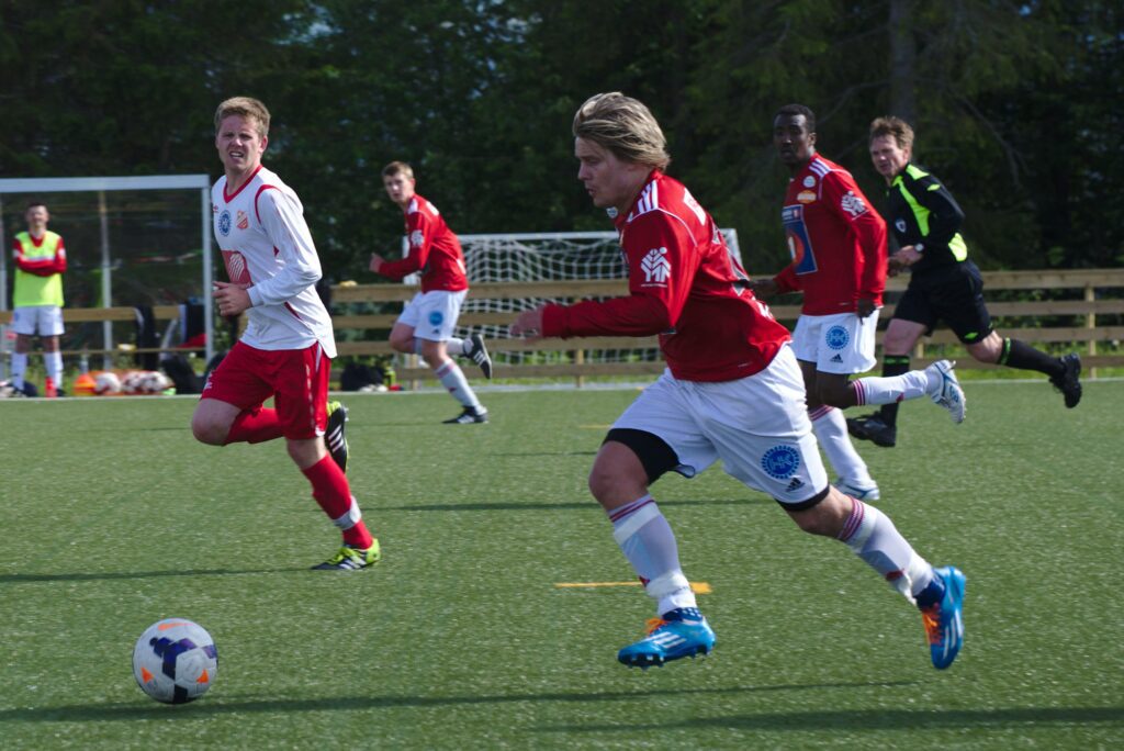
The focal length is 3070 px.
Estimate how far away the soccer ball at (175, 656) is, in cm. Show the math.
Opposite edges: (175, 618), (175, 704)
Physical size ≈ 24.1 cm
Apparent size = 704 − 618 = 86 px
Distance from the camera = focal length × physical size ÷ apparent size = 3070 × 24.1 ÷ 86 = 860.3 cm
